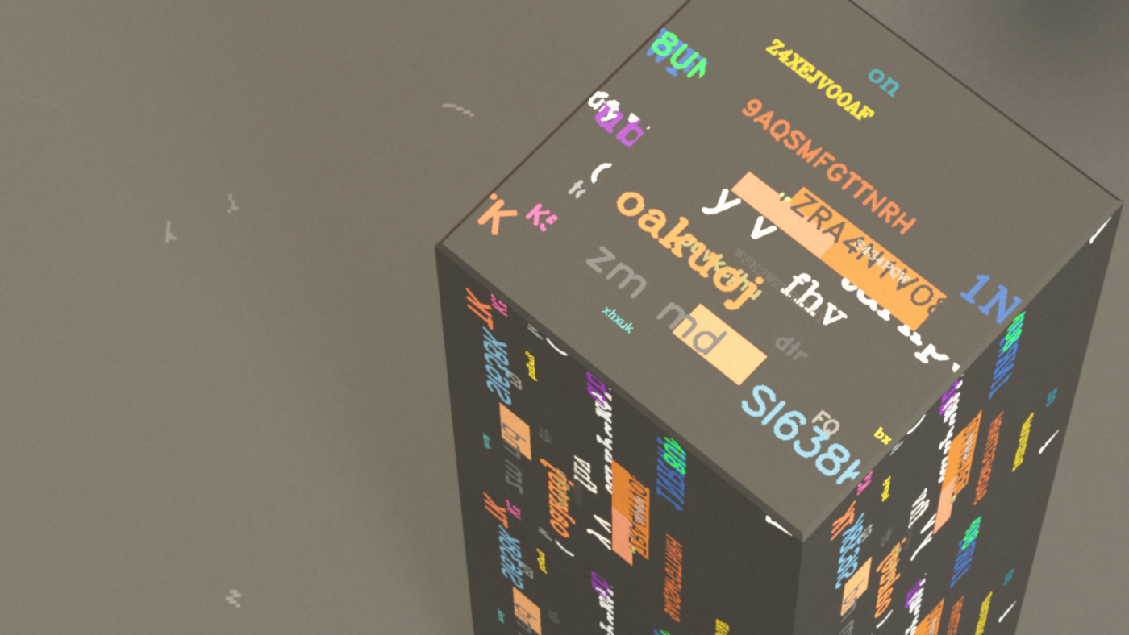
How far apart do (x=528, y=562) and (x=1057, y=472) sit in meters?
0.159

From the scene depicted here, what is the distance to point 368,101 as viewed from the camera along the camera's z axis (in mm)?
779

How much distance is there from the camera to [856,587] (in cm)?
56.3

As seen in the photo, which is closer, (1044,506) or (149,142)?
(1044,506)

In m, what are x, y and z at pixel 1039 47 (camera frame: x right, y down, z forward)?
(0.100, -0.057, 0.782)

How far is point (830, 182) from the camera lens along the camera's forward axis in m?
0.542

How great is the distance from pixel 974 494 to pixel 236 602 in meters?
0.194

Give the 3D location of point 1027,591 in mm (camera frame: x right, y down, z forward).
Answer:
(90, 54, 728)

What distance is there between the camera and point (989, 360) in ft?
1.764

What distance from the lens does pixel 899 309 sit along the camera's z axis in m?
0.533

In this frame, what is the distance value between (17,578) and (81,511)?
1.9cm

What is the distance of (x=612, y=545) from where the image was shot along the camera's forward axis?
581mm

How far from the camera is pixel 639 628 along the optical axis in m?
0.601

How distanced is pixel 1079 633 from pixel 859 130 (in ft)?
0.678

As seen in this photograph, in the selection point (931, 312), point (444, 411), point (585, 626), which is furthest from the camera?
point (444, 411)

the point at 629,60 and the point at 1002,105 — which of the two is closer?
the point at 629,60

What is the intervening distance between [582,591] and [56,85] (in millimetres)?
225

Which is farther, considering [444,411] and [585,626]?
[444,411]

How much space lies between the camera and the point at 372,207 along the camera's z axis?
76.8 cm

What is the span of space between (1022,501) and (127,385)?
0.689 feet

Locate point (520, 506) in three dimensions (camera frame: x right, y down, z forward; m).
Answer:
(-0.007, 0.030, 0.600)

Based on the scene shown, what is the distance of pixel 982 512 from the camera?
60.1 centimetres

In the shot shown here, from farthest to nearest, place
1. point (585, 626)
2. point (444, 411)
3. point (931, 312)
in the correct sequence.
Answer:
1. point (444, 411)
2. point (585, 626)
3. point (931, 312)
